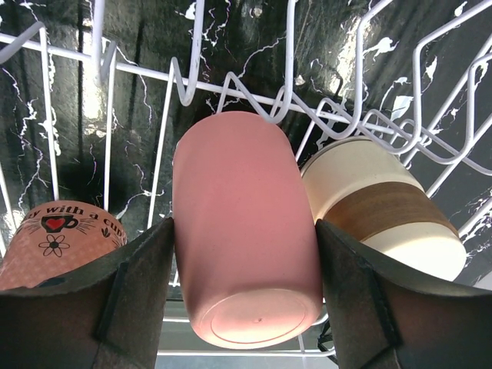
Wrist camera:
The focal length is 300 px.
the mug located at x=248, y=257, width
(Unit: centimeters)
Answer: About 6.0 cm, judging by the image.
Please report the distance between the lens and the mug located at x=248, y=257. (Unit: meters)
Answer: I'd say 0.109 m.
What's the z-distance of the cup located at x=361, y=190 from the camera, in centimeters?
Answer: Estimated at 16.2 cm.
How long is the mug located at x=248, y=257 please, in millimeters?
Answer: Looks like 115 mm.
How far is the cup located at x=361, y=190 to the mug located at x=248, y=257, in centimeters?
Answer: My estimate is 8.4 cm.
